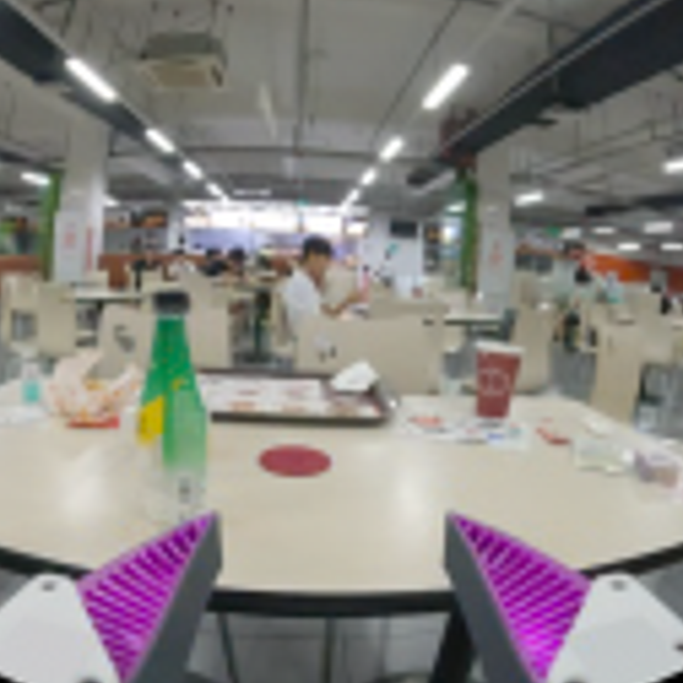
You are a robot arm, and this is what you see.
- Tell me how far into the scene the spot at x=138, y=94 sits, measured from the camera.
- 527 centimeters
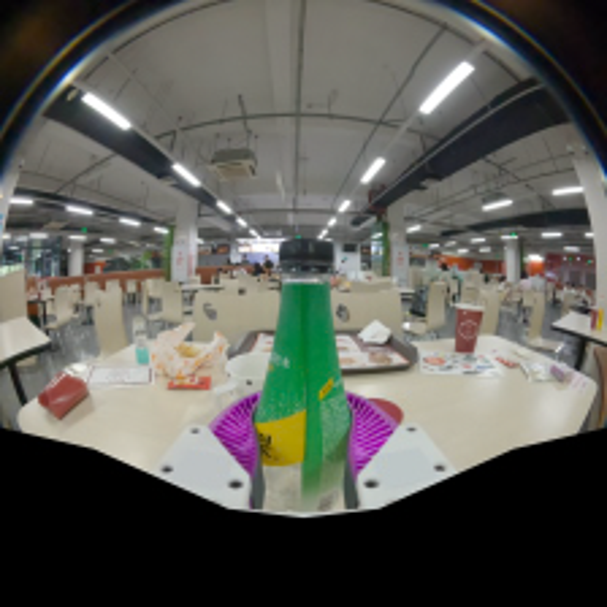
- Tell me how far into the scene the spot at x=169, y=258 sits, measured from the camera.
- 656 centimeters
